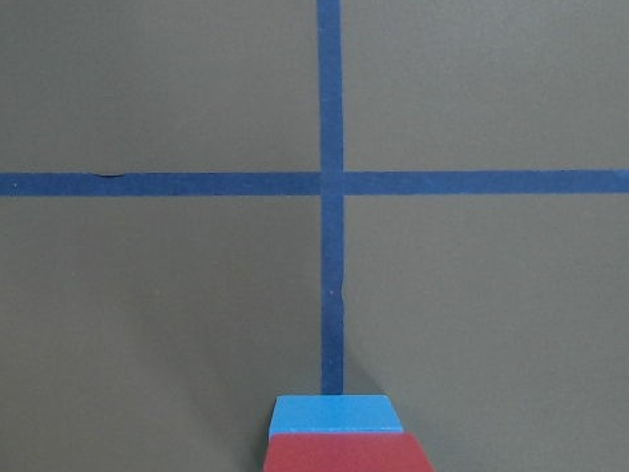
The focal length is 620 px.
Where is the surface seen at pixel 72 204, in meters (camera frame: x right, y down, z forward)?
(-0.104, -0.014, 0.267)

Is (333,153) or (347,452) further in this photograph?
(333,153)

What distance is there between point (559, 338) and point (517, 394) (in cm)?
3.0

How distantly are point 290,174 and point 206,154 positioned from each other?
0.121 feet

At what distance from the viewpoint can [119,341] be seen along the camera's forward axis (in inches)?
10.50

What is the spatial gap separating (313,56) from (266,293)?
0.103 meters

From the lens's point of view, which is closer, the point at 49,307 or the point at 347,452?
the point at 347,452

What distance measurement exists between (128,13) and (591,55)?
197mm

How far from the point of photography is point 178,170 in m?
0.267

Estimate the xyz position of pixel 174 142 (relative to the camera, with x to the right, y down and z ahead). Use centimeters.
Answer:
(-6.0, -4.0, 26.7)

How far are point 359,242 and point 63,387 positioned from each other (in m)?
0.144

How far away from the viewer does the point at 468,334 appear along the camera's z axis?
0.870 feet

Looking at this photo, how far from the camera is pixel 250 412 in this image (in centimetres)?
26.6

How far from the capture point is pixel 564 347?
265mm

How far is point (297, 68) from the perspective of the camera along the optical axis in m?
0.266

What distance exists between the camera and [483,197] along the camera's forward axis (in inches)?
10.44

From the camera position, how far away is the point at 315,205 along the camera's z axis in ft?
0.873

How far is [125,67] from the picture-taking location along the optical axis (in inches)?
10.51

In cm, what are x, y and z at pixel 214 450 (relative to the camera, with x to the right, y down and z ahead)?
(-4.4, 9.4, 26.6)

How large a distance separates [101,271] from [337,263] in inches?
4.01

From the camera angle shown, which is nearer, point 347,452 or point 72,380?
point 347,452
